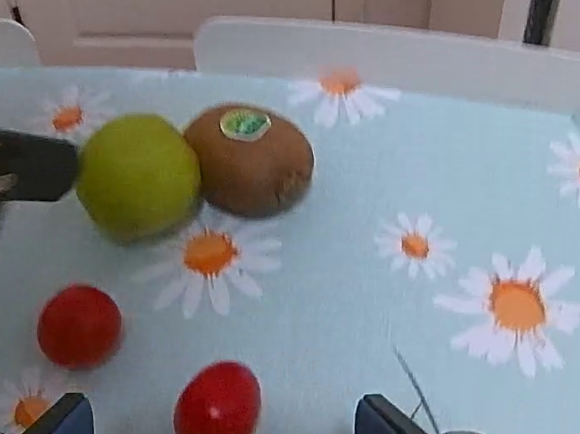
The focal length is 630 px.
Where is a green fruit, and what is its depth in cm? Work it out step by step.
Pixel: (138, 177)
Endpoints: (102, 125), (172, 231)
Apparent size = √((172 − 102)² + (231 − 125)²) = 127 px
True size ≈ 5.5 cm
Distance from the camera = focal length × true size / apparent size = 630 × 5.5 / 127 = 27.3 cm
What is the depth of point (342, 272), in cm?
26.3
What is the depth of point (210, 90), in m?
0.345
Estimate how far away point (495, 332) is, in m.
0.235
